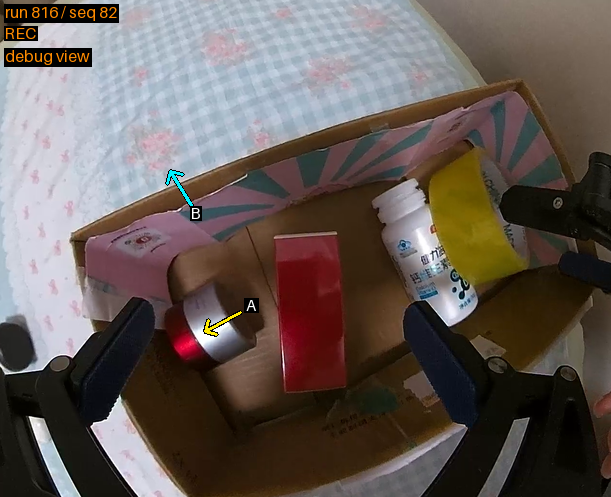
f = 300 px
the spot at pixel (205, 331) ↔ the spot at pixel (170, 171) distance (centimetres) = 13.0
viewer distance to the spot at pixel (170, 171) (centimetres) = 21.1
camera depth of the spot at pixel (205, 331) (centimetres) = 15.6
